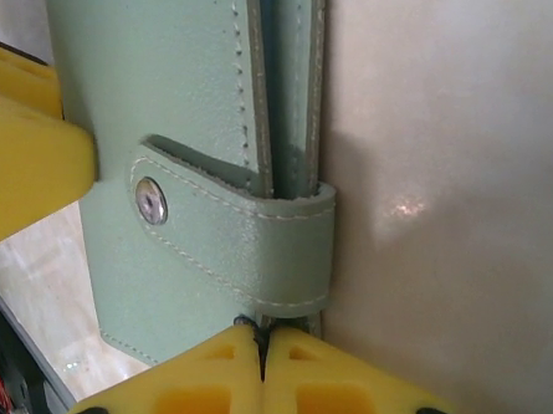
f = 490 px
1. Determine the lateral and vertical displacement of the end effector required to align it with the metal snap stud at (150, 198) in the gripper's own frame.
Left 23 mm / up 24 mm.
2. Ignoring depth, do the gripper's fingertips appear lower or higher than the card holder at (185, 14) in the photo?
Lower.
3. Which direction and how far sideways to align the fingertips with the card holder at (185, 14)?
Left 14 mm.
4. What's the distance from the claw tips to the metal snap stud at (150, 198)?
38 mm.
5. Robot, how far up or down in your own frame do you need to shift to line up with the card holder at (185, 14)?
Up 60 mm.
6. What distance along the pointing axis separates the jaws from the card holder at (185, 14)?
18 mm.
